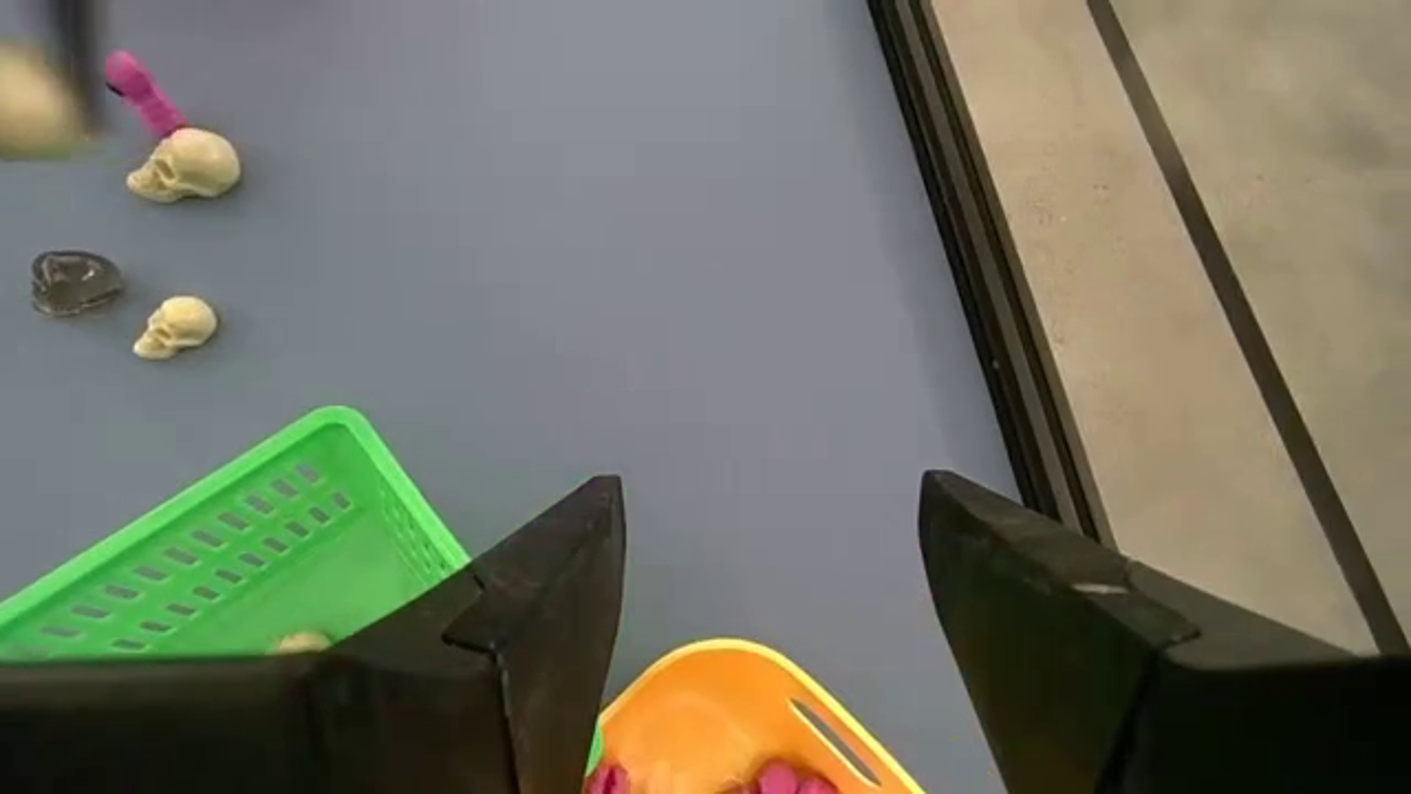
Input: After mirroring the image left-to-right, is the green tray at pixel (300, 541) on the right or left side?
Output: Right
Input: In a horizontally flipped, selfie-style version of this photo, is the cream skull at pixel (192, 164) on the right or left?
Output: Right
